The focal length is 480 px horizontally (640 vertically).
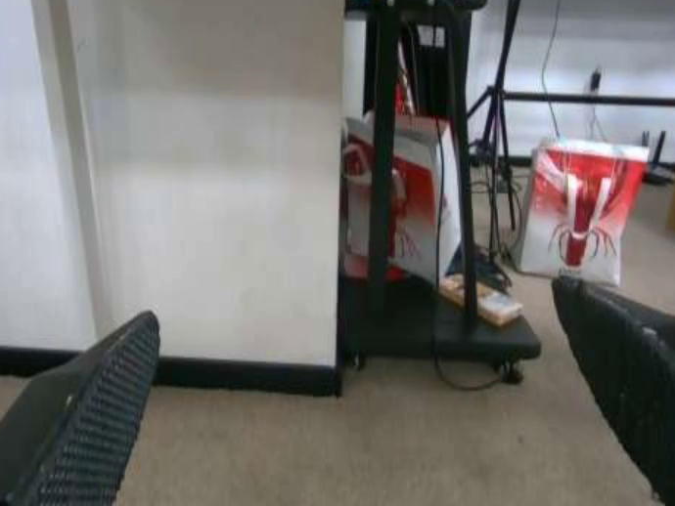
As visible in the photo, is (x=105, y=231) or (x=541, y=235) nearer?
(x=105, y=231)

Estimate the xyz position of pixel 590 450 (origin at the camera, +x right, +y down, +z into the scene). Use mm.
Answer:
(458, 269, 867)

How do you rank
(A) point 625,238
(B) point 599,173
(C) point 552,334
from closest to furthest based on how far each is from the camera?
(C) point 552,334 → (B) point 599,173 → (A) point 625,238

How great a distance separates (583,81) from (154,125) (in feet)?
9.057

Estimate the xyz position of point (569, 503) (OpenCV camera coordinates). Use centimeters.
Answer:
(37.1, 30.0, 76.0)

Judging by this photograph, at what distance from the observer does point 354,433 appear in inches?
34.01

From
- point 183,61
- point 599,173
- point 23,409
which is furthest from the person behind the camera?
point 599,173

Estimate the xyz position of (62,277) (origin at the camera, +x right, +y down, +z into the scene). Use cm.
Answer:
(-53.2, 3.7, 90.0)

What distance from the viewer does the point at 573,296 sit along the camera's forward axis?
0.117 meters

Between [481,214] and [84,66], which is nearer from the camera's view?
[84,66]

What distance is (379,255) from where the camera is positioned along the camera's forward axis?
1007 millimetres

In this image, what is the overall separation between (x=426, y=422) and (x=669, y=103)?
2563 millimetres

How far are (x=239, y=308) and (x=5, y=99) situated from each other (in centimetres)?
49.8

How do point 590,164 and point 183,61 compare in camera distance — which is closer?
point 183,61

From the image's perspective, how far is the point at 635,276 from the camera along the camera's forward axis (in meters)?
1.577

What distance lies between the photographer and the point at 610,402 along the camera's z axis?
0.105 m

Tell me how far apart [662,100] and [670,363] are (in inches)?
123.80

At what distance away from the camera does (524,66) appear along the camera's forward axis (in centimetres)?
284.3

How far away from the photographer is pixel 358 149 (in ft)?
3.564

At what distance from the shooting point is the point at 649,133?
112.44 inches

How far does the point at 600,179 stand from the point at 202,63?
1.178 m

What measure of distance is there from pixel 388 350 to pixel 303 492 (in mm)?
324

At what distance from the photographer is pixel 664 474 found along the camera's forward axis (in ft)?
0.292
